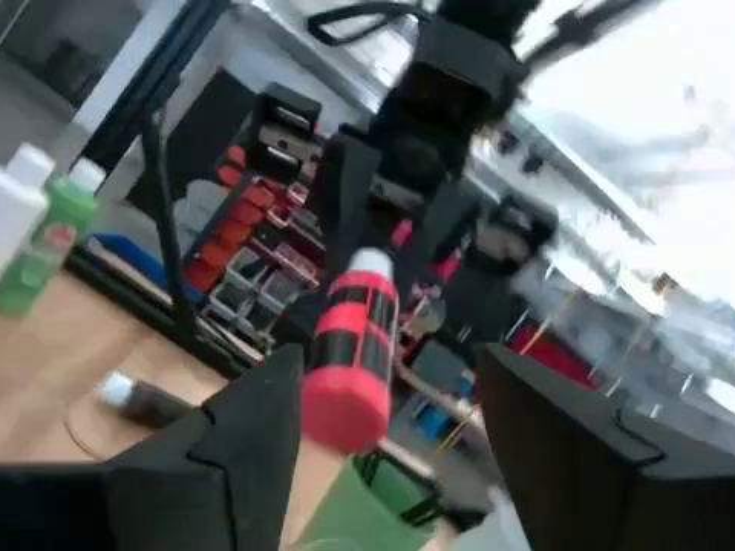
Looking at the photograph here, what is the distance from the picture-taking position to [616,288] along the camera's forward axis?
4.121m

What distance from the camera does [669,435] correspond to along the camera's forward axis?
6.7 cm

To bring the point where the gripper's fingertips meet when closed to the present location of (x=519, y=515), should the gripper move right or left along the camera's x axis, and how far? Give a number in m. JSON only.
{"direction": "right", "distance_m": 0.022}

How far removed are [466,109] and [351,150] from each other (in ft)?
0.203

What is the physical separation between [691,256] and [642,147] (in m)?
1.133

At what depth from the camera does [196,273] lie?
2.333 meters

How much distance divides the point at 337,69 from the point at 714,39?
250.2 centimetres

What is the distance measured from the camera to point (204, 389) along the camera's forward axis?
1.953 ft

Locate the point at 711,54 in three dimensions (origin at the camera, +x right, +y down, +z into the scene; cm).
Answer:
(172.2, -111.1, 258.2)

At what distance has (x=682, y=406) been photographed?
13.871 ft

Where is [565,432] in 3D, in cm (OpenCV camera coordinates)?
(2.8, 2.3, 7.3)

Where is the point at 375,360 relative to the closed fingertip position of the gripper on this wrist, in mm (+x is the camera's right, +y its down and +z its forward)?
(-2, 10, 65)

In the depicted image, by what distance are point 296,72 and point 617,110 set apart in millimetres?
2422

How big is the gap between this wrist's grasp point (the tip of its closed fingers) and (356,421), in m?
0.062

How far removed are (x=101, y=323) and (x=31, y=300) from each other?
4.14 inches

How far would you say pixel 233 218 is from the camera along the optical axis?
2.365 meters

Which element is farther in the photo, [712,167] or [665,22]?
[712,167]

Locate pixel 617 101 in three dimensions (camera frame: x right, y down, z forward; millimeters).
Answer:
(1570, -1093, 3207)

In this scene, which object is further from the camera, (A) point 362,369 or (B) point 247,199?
(B) point 247,199

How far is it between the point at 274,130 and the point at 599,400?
0.762 ft

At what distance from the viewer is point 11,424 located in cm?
34.6

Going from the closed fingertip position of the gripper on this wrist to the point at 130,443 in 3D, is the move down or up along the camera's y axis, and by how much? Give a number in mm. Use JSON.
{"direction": "down", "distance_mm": 125}

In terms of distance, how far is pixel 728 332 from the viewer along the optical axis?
13.674ft

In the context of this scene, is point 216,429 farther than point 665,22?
No

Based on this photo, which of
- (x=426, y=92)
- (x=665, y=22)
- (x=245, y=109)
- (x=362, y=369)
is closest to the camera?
(x=362, y=369)

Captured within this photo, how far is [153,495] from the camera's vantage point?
40 millimetres

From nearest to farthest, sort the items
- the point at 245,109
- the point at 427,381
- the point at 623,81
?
the point at 427,381, the point at 623,81, the point at 245,109
